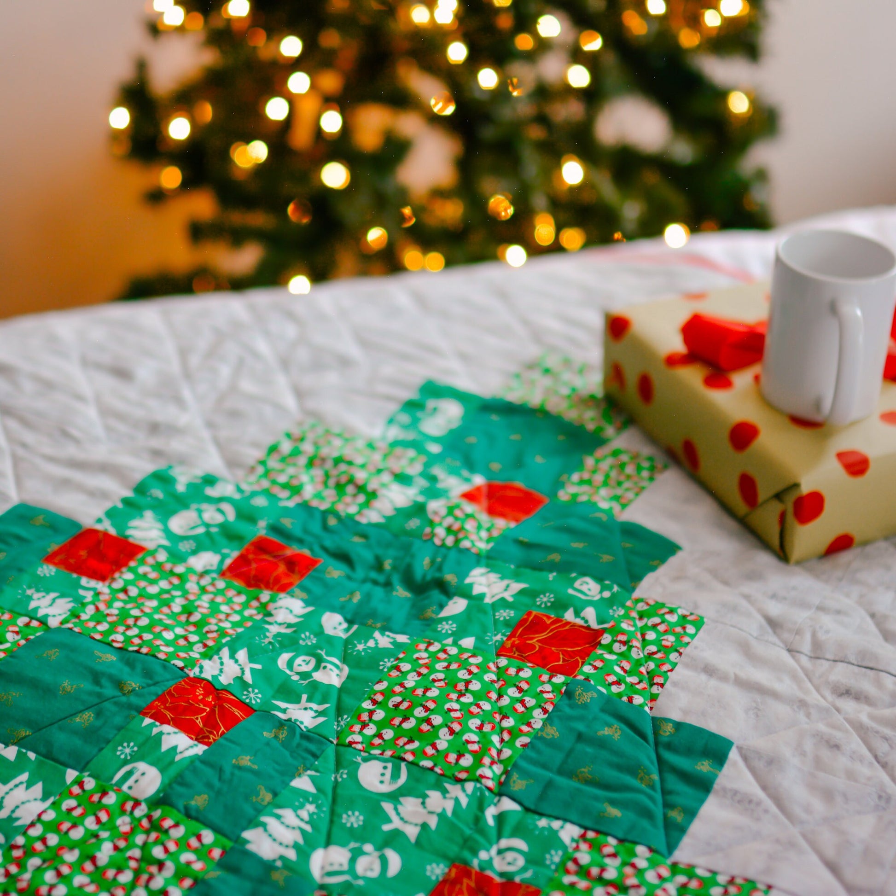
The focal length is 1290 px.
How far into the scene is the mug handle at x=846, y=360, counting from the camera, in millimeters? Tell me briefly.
From the lens, the mug handle at x=846, y=360 is about 711 millimeters away.
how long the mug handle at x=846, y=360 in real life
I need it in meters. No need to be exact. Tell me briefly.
The physical length of the mug handle at x=846, y=360 comes to roughly 0.07 meters.
